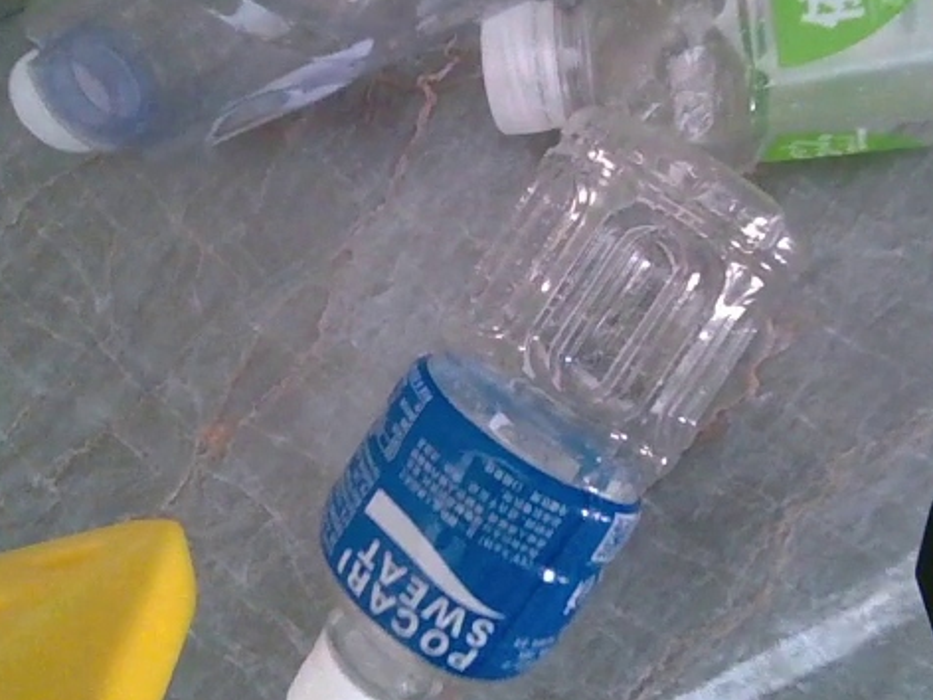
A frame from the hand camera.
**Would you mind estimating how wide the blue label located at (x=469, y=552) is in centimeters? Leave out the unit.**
5.7

